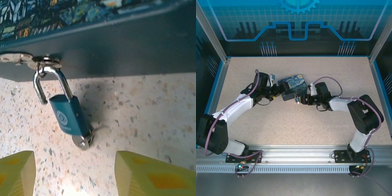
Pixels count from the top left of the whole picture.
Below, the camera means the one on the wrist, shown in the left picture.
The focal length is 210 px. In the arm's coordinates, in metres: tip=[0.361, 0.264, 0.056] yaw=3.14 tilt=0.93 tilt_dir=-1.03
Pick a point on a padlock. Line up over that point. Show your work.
Padlock: at (68, 116)
Where the gripper would land: (115, 156)
Gap right in the picture ~ -0.019 m
Gap up in the picture ~ 0.024 m
Picture right, in the arm's axes = (cos(yaw), sin(yaw)) = (cos(3.14), sin(3.14)) = (-1.000, 0.002)
Picture up, in the arm's axes = (-sin(yaw), cos(yaw)) = (-0.002, -1.000)
Move = gap right * picture right + gap up * picture up = -0.019 * (-1.000, 0.002) + 0.024 * (-0.002, -1.000) = (0.019, -0.024) m
Goal = tip + move = (0.361, 0.264) + (0.019, -0.024) = (0.380, 0.240) m
Length of the move = sqrt(0.019**2 + (-0.024)**2) = 0.031 m
Lined up to begin with (within 0.02 m)? 0.031 >= 0.02, so no
